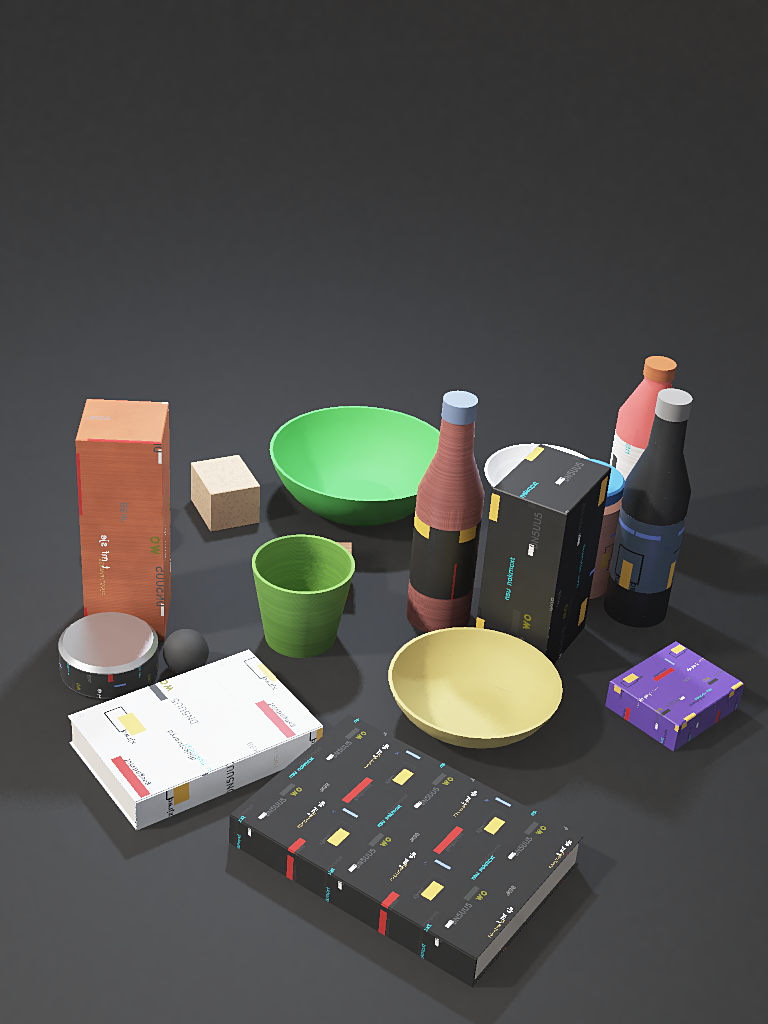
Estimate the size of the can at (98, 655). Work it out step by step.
True span ≈ 8.3 cm
Edges: (59, 655), (158, 655)
Span in pixels = 158 − 59 = 99 px
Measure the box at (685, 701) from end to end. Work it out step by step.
True span ≈ 8.3 cm
Edges: (634, 667), (715, 722)
Span in pixels = √((715 − 634)² + (722 − 667)²) = 98 px
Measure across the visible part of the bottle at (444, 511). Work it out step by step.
True span ≈ 5.9 cm
Edges: (415, 509), (481, 515)
Span in pixels = √((481 − 415)² + (515 − 509)²) = 66 px
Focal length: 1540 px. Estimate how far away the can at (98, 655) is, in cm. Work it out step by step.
Depth = focal length × true span ÷ span in pixels = 1540 × 8.3 ÷ 99 = 129.1 cm
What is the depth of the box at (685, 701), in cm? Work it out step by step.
Depth = focal length × true span ÷ span in pixels = 1540 × 8.3 ÷ 98 = 130.4 cm
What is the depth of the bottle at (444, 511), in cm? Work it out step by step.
Depth = focal length × true span ÷ span in pixels = 1540 × 5.9 ÷ 66 = 137.7 cm
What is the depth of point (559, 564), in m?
1.305
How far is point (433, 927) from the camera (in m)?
1.084
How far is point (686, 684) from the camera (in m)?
1.334
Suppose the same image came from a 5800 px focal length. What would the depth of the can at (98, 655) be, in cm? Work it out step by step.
Depth = focal length × true span ÷ span in pixels = 5800 × 8.3 ÷ 99 = 486.3 cm
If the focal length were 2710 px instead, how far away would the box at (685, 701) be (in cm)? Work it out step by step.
Depth = focal length × true span ÷ span in pixels = 2710 × 8.3 ÷ 98 = 229.5 cm
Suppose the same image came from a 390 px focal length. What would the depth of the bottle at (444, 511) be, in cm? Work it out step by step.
Depth = focal length × true span ÷ span in pixels = 390 × 5.9 ÷ 66 = 34.9 cm
